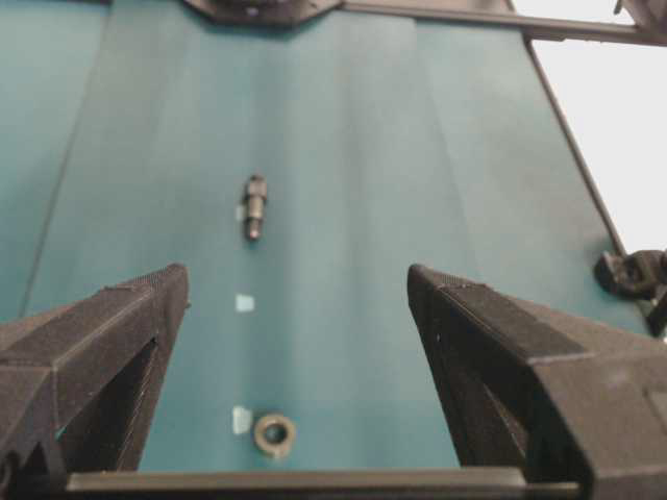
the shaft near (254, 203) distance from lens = 503 millimeters.
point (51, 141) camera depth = 540 millimeters.
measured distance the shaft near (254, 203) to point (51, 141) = 182 millimeters.
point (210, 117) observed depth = 581 millimeters.
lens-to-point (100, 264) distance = 465 millimeters.
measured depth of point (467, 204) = 549 millimeters.
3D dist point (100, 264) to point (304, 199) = 164 millimeters.
